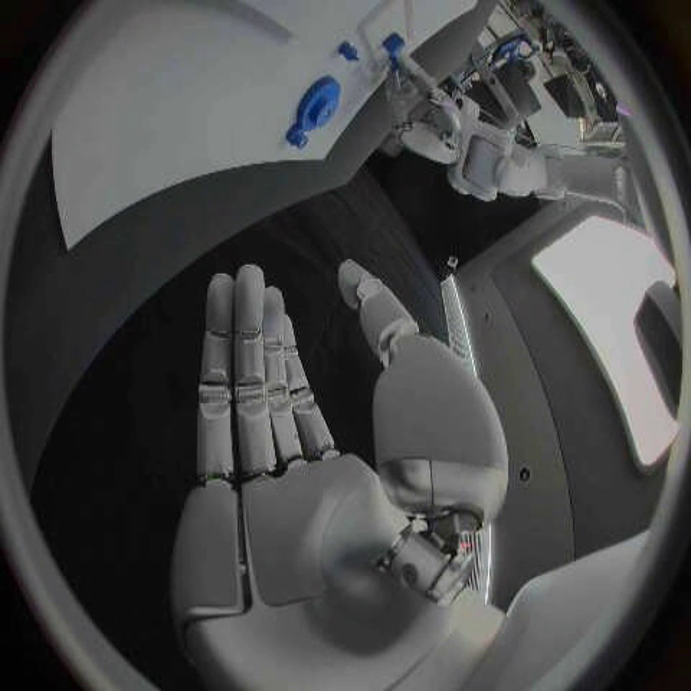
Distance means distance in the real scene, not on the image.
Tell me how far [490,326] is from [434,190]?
1370 mm

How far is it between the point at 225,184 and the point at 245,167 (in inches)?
1.16

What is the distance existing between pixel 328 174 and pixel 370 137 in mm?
163

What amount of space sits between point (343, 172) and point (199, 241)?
50.2cm

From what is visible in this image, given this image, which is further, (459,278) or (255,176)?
(459,278)

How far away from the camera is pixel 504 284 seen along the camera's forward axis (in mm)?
1636

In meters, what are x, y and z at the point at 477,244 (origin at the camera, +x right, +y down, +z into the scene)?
(1.799, -1.058, 2.045)

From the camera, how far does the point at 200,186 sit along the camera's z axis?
0.137 meters

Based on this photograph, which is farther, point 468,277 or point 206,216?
point 468,277

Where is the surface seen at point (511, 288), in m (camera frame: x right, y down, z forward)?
(1.813, -0.473, 1.542)

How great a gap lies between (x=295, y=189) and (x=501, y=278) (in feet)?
7.748

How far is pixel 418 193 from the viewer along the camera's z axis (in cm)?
191.3

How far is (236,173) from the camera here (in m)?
0.171

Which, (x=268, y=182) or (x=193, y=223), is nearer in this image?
(x=193, y=223)

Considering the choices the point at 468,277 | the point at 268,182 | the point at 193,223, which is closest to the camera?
the point at 193,223

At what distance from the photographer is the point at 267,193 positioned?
268 millimetres

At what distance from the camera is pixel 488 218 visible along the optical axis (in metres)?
1.777

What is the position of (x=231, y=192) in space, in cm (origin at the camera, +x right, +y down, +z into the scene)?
(-13.3, -14.8, 18.6)

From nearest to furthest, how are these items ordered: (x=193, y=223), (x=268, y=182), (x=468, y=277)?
(x=193, y=223) → (x=268, y=182) → (x=468, y=277)

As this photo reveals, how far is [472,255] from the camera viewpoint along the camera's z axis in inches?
85.28

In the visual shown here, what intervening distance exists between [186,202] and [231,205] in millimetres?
81

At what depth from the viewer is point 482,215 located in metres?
1.785

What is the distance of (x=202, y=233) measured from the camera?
19.3cm
